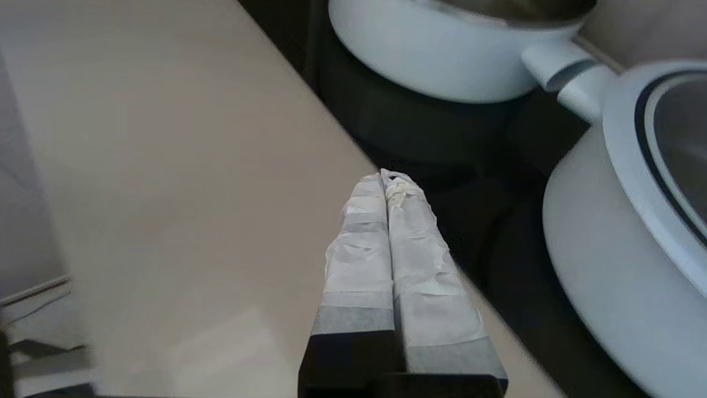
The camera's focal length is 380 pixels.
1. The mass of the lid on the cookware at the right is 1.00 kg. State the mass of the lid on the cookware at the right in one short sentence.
The lid's mass is 1.00 kg.
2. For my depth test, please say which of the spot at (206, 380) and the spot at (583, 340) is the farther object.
spot at (583, 340)
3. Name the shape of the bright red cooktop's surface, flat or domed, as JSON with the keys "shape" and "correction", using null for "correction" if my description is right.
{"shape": "flat", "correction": "The cooktop is black, not bright red."}
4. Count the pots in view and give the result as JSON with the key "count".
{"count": 2}
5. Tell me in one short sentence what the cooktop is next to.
The cooktop is next to a pale countertop.
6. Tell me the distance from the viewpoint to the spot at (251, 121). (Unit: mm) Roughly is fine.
389
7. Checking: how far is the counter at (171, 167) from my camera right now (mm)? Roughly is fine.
340
